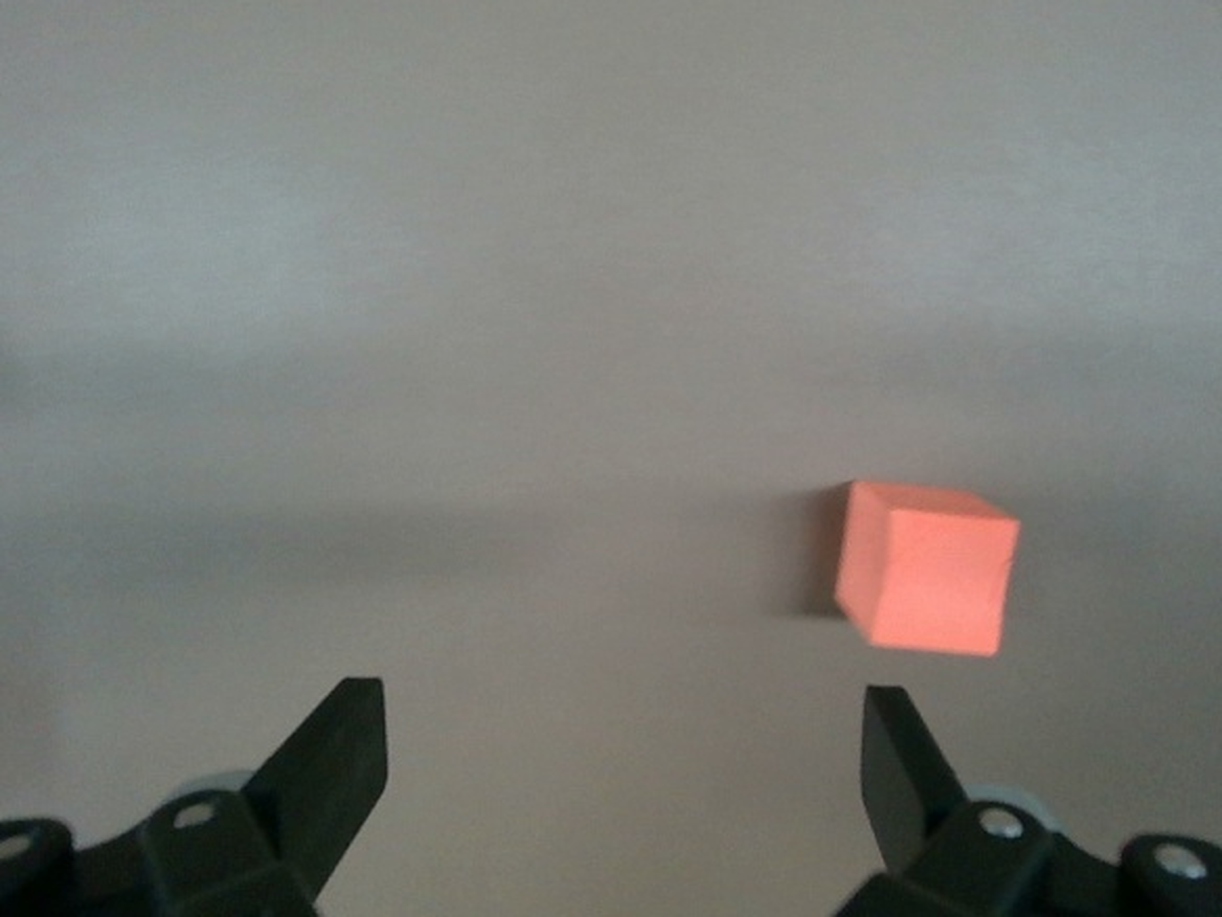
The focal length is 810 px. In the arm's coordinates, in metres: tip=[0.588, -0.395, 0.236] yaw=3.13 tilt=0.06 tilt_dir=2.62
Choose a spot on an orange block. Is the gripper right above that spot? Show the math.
Orange block: at (928, 551)
Where the gripper would land: (631, 493)
Error right in the image ≈ 0.128 m
Error up in the image ≈ -0.017 m
Image right, in the arm's axes = (cos(yaw), sin(yaw)) = (cos(3.13), sin(3.13)) = (-1.000, 0.012)
Image up, in the arm's axes = (-sin(yaw), cos(yaw)) = (-0.012, -1.000)
Move = error right * image right + error up * image up = 0.128 * (-1.000, 0.012) + (-0.017) * (-0.012, -1.000) = (-0.128, 0.019) m
New position = tip + move = (0.588, -0.395) + (-0.128, 0.019) = (0.460, -0.376) m
Length of the move = sqrt((-0.128)^2 + 0.019^2) = 0.129 m
Lined up (within 0.02 m)? 0.129 >= 0.02, so no
